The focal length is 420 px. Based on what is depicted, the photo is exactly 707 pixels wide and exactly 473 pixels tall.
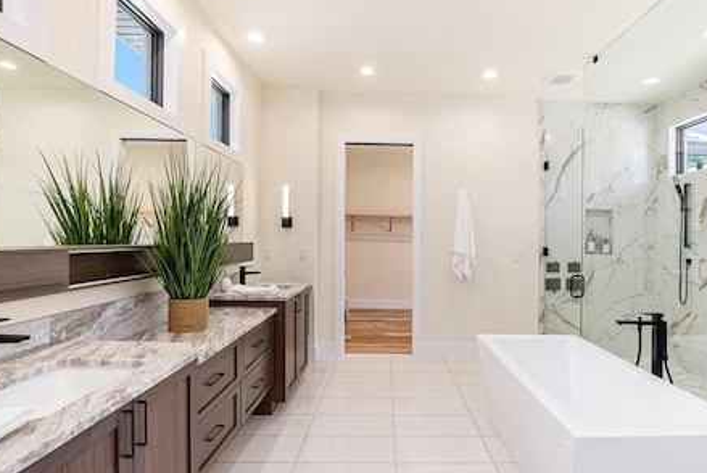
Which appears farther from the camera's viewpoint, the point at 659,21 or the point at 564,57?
the point at 564,57

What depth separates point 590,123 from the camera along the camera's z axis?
3.49m

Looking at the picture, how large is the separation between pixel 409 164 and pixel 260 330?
16.9 feet

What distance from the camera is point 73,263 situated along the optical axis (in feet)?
6.03

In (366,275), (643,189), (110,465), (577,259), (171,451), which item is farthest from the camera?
(366,275)

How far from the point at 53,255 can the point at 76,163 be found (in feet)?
1.31

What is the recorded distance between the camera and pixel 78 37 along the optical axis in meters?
1.90

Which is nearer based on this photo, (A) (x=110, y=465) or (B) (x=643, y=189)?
(A) (x=110, y=465)

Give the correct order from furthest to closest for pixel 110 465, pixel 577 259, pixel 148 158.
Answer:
pixel 577 259 → pixel 148 158 → pixel 110 465

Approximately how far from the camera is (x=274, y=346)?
298cm

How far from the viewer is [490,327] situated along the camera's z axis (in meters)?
4.45

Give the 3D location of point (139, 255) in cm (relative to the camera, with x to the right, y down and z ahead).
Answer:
(-108, 10, 228)

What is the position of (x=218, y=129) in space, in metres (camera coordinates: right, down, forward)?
(-1.11, -0.89, 3.68)

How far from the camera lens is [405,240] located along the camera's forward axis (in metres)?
7.24

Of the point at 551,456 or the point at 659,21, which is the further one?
the point at 659,21

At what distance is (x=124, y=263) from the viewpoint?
7.13ft

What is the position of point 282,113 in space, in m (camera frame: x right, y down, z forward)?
(-0.70, -1.26, 4.45)

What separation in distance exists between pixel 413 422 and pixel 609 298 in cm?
189

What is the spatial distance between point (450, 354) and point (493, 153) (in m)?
2.23

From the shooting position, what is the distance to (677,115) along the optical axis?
9.70 feet

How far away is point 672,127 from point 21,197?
3.88 m

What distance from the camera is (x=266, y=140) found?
176 inches

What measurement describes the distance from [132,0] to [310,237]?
2.51 metres
